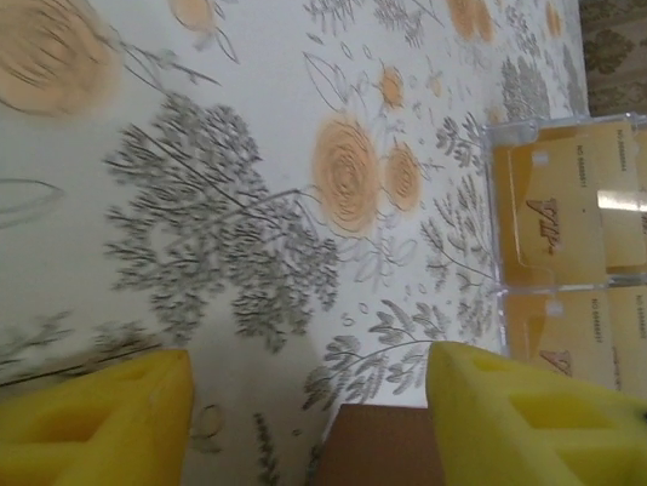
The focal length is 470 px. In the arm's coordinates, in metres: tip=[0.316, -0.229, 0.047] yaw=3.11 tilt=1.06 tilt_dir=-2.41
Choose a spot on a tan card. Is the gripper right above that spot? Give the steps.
Tan card: at (631, 310)
Spot straight below the gripper: (205, 356)
Error right in the picture ≈ 0.262 m
Error up in the picture ≈ 0.000 m
Picture right, in the arm's axes = (cos(yaw), sin(yaw)) = (cos(3.11), sin(3.11)) = (-1.000, 0.032)
Picture up, in the arm's axes = (-sin(yaw), cos(yaw)) = (-0.032, -1.000)
Move = error right × picture right + error up × picture up = 0.262 × (-1.000, 0.032) + 0.000 × (-0.032, -1.000) = (-0.262, 0.008) m
New position = tip + move = (0.316, -0.229) + (-0.262, 0.008) = (0.054, -0.221) m
Length of the move = √((-0.262)² + 0.008²) = 0.262 m
Lined up (within 0.02 m)? 0.262 ≥ 0.02, so no
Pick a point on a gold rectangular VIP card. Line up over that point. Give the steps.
Gold rectangular VIP card: at (559, 331)
Spot straight below the gripper: (205, 356)
Error right in the picture ≈ 0.235 m
Error up in the picture ≈ -0.011 m (measured in the arm's xy plane; from this camera angle, the point appears above the landing spot)
Picture right, in the arm's axes = (cos(yaw), sin(yaw)) = (cos(3.11), sin(3.11)) = (-1.000, 0.032)
Picture up, in the arm's axes = (-sin(yaw), cos(yaw)) = (-0.032, -1.000)
Move = error right × picture right + error up × picture up = 0.235 × (-1.000, 0.032) + (-0.011) × (-0.032, -1.000) = (-0.235, 0.019) m
New position = tip + move = (0.316, -0.229) + (-0.235, 0.019) = (0.081, -0.210) m
Length of the move = √((-0.235)² + 0.019²) = 0.236 m
Lined up to begin with (within 0.02 m)? 0.236 ≥ 0.02, so no
